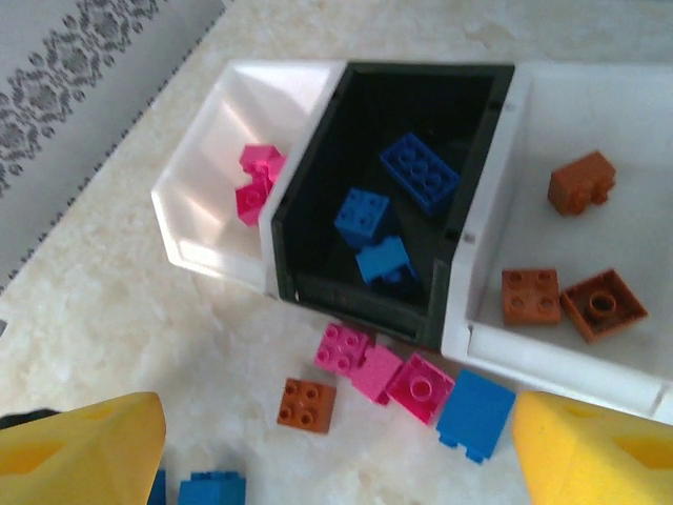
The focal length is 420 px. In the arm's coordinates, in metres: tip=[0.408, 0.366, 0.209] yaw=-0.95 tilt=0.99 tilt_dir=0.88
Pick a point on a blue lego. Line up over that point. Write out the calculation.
Blue lego: pixel (473, 420)
Spot straight below the gripper: (447, 450)
Gap right in the picture: about 0.018 m
Gap up in the picture: about 0.013 m
Picture right, in the arm's axes = (cos(yaw), sin(yaw)) = (cos(-0.95), sin(-0.95)) = (0.582, -0.813)
Picture up, in the arm's axes = (-sin(yaw), cos(yaw)) = (0.813, 0.582)
Move = gap right * picture right + gap up * picture up = 0.018 * (0.582, -0.813) + 0.013 * (0.813, 0.582) = (0.021, -0.007) m
Goal = tip + move = (0.408, 0.366) + (0.021, -0.007) = (0.429, 0.359) m
Length of the move = sqrt(0.021^2 + (-0.007)^2) = 0.022 m
Lined up to begin with (within 0.02 m)? 0.022 >= 0.02, so no
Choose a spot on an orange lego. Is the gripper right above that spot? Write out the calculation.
Orange lego: pixel (529, 289)
Spot straight below the gripper: (447, 450)
Gap right in the picture: about 0.062 m
Gap up in the picture: about 0.087 m
Picture right, in the arm's axes = (cos(yaw), sin(yaw)) = (cos(-0.95), sin(-0.95)) = (0.582, -0.813)
Picture up, in the arm's axes = (-sin(yaw), cos(yaw)) = (0.813, 0.582)
Move = gap right * picture right + gap up * picture up = 0.062 * (0.582, -0.813) + 0.087 * (0.813, 0.582) = (0.107, 0.000) m
Goal = tip + move = (0.408, 0.366) + (0.107, 0.000) = (0.515, 0.366) m
Length of the move = sqrt(0.107^2 + 0.000^2) = 0.107 m
Lined up (within 0.02 m)? 0.107 >= 0.02, so no
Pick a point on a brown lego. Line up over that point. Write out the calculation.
Brown lego: pixel (602, 305)
Spot straight below the gripper: (447, 450)
Gap right in the picture: about 0.100 m
Gap up in the picture: about 0.074 m
Picture right, in the arm's axes = (cos(yaw), sin(yaw)) = (cos(-0.95), sin(-0.95)) = (0.582, -0.813)
Picture up, in the arm's axes = (-sin(yaw), cos(yaw)) = (0.813, 0.582)
Move = gap right * picture right + gap up * picture up = 0.100 * (0.582, -0.813) + 0.074 * (0.813, 0.582) = (0.118, -0.038) m
Goal = tip + move = (0.408, 0.366) + (0.118, -0.038) = (0.526, 0.328) m
Length of the move = sqrt(0.118^2 + (-0.038)^2) = 0.124 m
Lined up to begin with (within 0.02 m)? 0.124 >= 0.02, so no
